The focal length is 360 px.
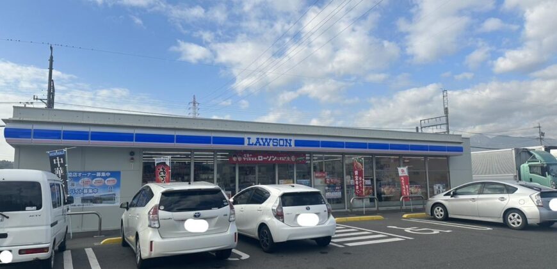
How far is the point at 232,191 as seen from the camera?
605 inches

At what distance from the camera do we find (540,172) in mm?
22109

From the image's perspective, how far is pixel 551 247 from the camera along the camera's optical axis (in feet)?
26.7

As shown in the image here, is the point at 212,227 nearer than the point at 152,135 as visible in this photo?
Yes

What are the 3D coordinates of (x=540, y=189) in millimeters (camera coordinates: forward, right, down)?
(10727, 7752, 1641)

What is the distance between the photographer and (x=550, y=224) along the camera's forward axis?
11.0 m

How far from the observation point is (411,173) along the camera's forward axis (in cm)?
2000

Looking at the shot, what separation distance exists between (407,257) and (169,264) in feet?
15.5

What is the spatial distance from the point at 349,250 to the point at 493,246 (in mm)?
3370

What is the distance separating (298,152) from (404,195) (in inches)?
227

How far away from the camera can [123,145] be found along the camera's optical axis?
1284 cm

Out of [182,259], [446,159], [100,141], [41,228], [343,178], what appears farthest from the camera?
[446,159]

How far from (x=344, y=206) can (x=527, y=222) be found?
8.34 m

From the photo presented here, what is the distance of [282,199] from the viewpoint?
26.6ft

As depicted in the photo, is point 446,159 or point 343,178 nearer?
point 343,178

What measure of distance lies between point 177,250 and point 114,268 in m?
1.60

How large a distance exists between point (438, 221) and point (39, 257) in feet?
39.2

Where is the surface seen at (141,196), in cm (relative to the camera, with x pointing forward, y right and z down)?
(786, -298, 134)

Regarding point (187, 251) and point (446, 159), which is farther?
point (446, 159)

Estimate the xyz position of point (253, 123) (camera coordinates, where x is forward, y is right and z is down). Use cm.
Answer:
(1539, -105, -48)

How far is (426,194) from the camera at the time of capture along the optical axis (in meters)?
20.4

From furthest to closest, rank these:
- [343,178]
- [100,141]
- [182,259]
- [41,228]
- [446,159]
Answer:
[446,159] > [343,178] > [100,141] > [182,259] > [41,228]

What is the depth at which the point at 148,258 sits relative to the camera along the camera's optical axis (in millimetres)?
6402
